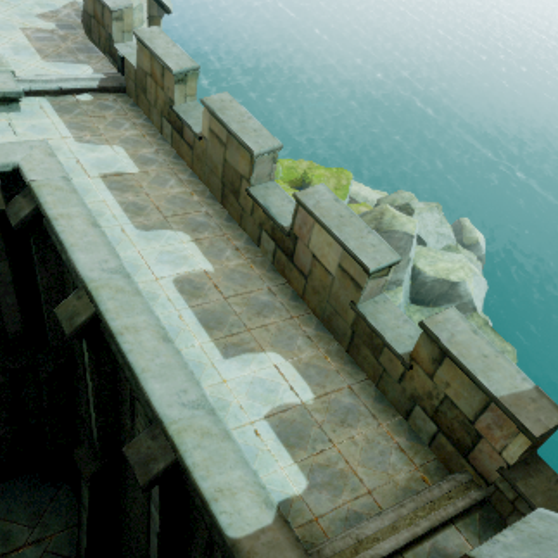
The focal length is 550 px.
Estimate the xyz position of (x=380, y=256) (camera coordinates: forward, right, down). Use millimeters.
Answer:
(9264, 1669, -294)

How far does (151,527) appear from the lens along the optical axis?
931 centimetres

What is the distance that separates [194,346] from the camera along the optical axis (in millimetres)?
9488

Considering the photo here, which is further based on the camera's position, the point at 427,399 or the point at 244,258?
the point at 244,258

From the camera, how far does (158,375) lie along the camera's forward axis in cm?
806

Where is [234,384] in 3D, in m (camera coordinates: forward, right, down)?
(8.96, -0.74, 1.78)

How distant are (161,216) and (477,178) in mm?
66110

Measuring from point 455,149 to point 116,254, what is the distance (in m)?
74.9

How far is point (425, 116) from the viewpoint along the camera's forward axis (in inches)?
3225

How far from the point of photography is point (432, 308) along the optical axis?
28.1m

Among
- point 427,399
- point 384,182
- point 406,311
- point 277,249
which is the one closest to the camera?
point 427,399

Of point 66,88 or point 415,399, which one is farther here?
point 66,88

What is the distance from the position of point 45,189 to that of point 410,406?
8.04m

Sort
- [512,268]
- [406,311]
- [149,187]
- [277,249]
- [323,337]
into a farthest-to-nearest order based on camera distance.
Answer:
[512,268], [406,311], [149,187], [277,249], [323,337]

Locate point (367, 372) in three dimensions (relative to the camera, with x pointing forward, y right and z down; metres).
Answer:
(9.65, 1.56, 1.70)

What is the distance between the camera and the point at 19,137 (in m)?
13.7

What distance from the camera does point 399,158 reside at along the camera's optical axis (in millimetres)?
74301

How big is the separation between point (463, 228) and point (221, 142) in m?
27.9

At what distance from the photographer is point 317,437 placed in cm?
841

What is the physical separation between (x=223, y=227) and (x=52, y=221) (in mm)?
3531

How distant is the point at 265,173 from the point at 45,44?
943cm

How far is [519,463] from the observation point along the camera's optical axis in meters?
7.42

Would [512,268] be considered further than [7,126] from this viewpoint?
Yes
